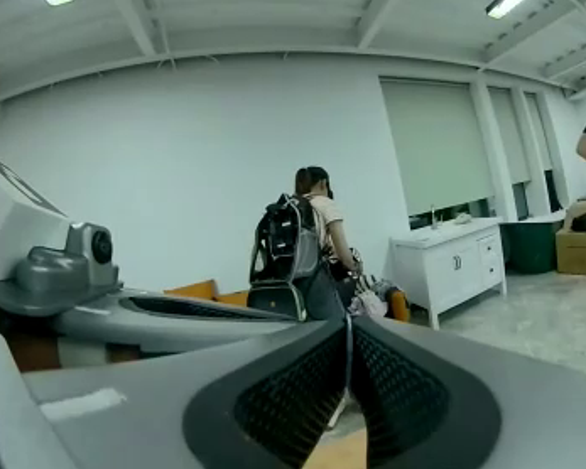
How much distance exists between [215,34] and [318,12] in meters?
1.03

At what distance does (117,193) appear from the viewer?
7.207 ft

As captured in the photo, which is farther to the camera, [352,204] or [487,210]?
[487,210]

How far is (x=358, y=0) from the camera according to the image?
1.77m

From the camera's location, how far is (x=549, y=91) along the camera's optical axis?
256.9 cm

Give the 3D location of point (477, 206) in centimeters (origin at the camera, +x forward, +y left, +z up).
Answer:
(265.1, -228.4, 30.0)

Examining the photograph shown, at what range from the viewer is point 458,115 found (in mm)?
2621

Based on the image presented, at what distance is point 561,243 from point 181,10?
445.0 centimetres

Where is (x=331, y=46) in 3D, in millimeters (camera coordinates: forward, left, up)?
(2171, -317, 1912)

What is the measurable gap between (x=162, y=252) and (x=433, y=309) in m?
2.33

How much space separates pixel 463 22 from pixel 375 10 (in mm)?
1159

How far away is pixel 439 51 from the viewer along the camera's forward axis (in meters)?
2.24

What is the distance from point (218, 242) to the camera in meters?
2.26

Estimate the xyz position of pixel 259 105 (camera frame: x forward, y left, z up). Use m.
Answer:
(2.300, 0.364, 1.221)

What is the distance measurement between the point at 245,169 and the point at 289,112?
705mm

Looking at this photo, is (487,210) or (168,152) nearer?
(168,152)

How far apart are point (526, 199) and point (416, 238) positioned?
2593 mm

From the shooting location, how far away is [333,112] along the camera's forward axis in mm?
2356

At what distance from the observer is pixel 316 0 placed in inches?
70.23

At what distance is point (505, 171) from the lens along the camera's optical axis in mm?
2521

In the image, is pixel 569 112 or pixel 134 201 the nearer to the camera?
pixel 134 201
